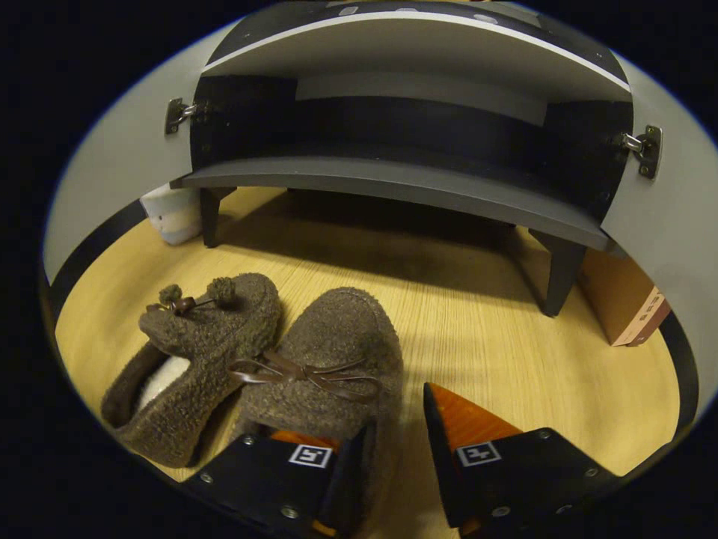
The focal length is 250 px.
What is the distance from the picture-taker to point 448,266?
282 mm

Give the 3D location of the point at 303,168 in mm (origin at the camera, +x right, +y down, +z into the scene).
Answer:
(-59, -115, 218)

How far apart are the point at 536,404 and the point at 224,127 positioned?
21.19 inches

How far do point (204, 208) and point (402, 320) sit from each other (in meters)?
0.295

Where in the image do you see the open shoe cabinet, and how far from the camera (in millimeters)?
(391, 187), 193 millimeters

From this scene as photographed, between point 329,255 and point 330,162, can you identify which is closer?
point 330,162

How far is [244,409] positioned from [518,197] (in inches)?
11.15

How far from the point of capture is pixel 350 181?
0.197m

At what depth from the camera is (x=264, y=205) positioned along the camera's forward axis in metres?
0.419

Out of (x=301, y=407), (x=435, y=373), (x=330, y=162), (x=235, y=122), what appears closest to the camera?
(x=301, y=407)

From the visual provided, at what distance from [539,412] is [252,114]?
58.5cm

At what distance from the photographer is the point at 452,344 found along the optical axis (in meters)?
0.192

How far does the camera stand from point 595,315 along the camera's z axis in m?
0.201

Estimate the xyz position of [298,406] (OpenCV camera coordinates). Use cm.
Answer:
(-3.0, 7.0, 9.0)

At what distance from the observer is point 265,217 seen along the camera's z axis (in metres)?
0.379

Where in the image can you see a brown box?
(623,307)

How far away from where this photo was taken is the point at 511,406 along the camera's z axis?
13.5 cm

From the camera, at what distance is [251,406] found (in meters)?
0.089

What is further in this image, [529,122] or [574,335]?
[529,122]
